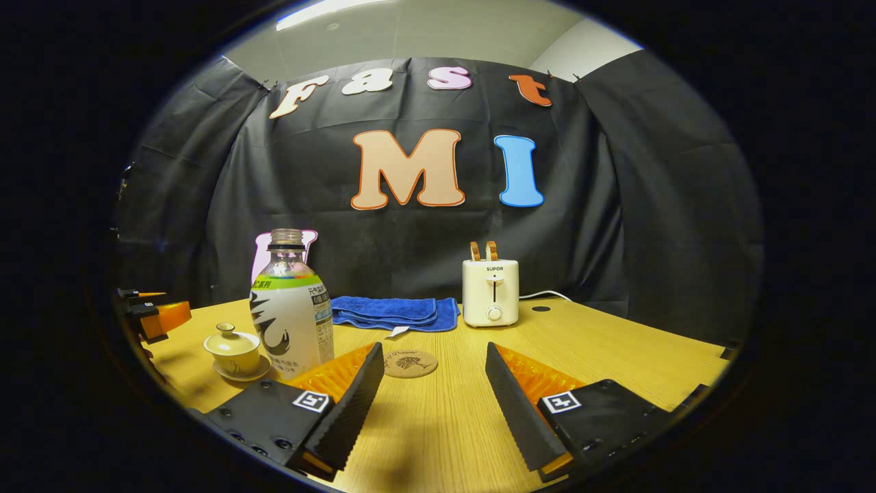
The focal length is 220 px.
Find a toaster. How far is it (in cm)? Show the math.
Location: (490, 291)
Edges: (462, 284), (519, 284)
Span in pixels = 519 − 462 = 57 px
Actual span ≈ 14.3 cm
Distance from the camera = focal length × actual span / span in pixels = 220 × 14.3 / 57 = 55.2 cm
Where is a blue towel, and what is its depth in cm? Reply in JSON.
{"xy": [390, 311], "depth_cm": 56.9}
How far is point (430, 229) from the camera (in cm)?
77.0
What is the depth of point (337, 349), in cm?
35.3
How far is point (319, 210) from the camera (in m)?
0.743
